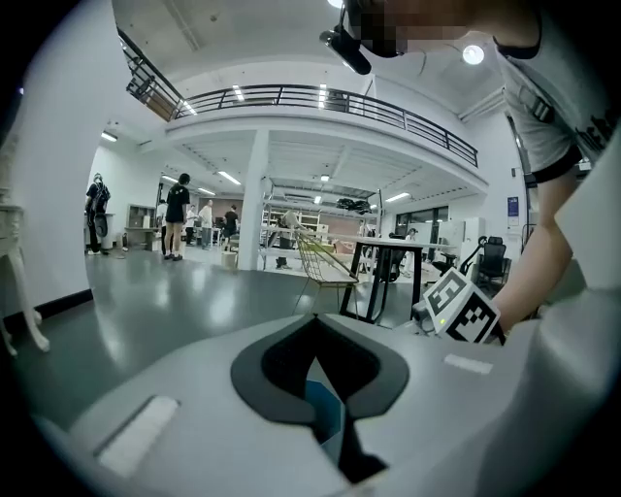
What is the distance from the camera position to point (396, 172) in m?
3.240

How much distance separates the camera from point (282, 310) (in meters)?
1.227

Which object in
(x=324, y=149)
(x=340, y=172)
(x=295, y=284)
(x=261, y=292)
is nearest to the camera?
(x=261, y=292)

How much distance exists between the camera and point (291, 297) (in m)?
1.495

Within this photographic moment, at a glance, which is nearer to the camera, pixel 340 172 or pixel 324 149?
pixel 324 149

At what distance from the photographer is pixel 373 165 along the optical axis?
3164 mm

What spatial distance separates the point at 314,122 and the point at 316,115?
12.7 cm

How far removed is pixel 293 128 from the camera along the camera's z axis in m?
1.910

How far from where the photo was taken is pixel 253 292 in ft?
4.855

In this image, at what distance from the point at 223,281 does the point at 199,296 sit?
1.447 feet

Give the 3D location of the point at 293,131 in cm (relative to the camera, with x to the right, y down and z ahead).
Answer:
(-29.6, -176.7, 193.3)

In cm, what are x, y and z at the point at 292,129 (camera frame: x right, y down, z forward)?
(-30.9, -178.9, 191.1)

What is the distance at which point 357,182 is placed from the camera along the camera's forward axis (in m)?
4.251

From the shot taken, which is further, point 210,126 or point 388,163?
point 388,163

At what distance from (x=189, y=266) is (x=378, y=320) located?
8.738 feet

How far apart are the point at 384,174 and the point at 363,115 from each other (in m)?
1.722

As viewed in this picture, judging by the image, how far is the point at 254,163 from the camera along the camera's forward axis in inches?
76.42
